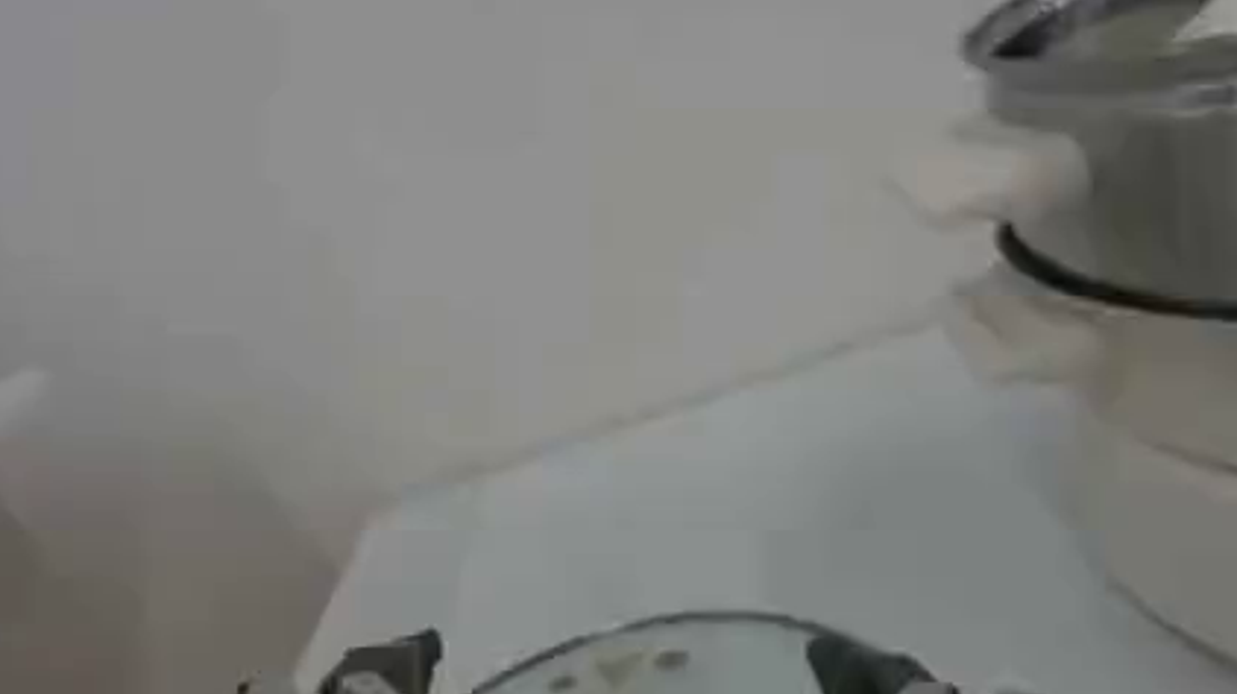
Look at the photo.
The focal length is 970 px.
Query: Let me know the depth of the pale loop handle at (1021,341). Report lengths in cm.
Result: It's 32.3 centimetres away.
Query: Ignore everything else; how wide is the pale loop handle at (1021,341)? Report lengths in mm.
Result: My estimate is 34 millimetres.
